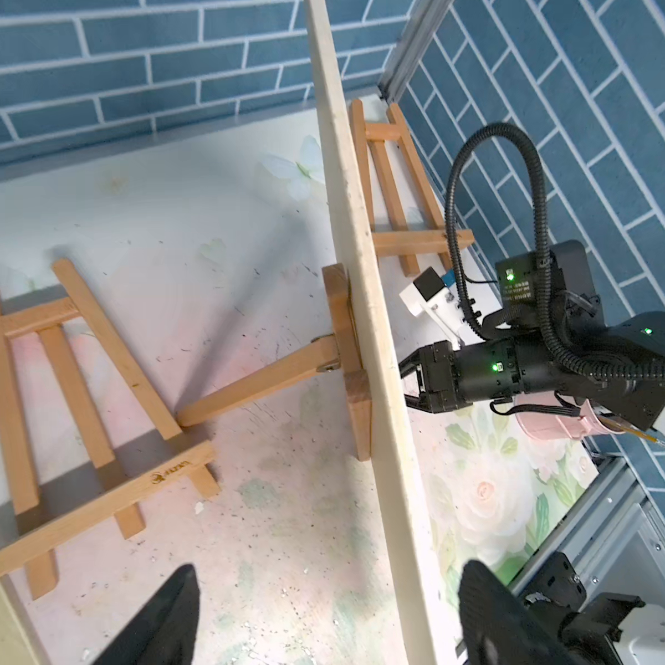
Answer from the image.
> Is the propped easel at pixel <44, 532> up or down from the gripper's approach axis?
Down.
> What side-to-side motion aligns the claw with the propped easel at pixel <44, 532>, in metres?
Left: 0.245 metres.
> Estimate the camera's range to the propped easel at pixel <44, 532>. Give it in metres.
0.320 metres.
